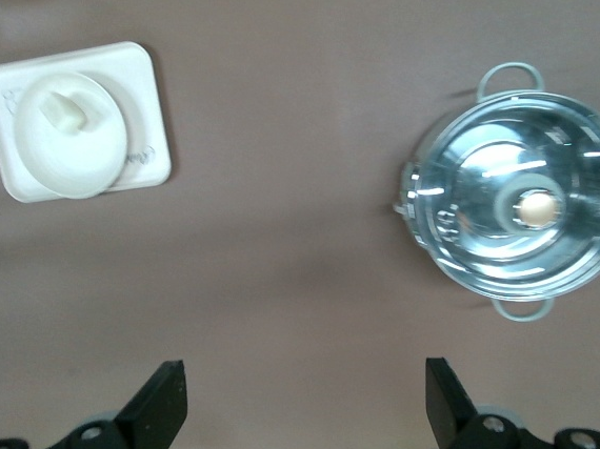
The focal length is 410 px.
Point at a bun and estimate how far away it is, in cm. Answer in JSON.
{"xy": [65, 110], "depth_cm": 61.3}
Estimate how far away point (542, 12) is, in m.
0.543
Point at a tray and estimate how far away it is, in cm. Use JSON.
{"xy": [141, 81], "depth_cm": 63.1}
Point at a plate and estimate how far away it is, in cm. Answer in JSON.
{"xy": [57, 158], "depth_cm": 67.5}
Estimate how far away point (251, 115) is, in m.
0.623
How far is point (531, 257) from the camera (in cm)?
54.6
